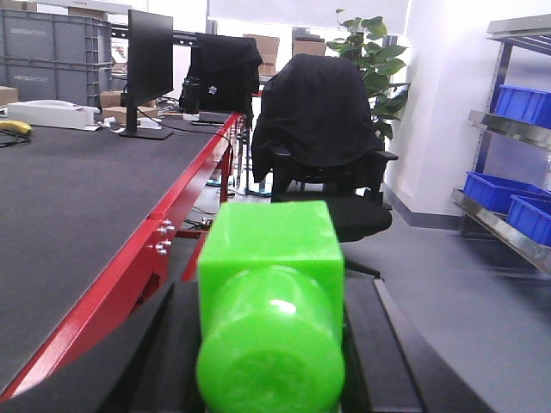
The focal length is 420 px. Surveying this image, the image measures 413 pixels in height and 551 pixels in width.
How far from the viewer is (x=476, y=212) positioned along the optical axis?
2315mm

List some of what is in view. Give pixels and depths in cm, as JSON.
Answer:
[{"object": "bright green block", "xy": [270, 301], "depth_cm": 8.0}]

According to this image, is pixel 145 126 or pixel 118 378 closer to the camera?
pixel 118 378

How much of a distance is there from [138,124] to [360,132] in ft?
3.390

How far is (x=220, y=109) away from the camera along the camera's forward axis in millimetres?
2322

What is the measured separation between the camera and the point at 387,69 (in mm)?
2898

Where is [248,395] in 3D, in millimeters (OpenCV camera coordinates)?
(-3, 38, 78)

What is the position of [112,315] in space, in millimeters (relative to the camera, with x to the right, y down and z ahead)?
(-230, 193, 644)

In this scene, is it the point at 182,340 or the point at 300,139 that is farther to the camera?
the point at 300,139

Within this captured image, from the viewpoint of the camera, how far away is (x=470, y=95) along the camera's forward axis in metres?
2.475

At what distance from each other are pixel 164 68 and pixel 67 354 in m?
1.348

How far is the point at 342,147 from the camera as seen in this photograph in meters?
2.055

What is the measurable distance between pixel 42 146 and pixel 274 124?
977 millimetres

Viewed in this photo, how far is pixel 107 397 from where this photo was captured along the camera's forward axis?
0.219 feet

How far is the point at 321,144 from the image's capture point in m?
2.036

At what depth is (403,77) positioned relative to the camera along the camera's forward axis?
2.976 metres

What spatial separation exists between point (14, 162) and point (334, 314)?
133.5 cm

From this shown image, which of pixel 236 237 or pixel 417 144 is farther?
pixel 417 144
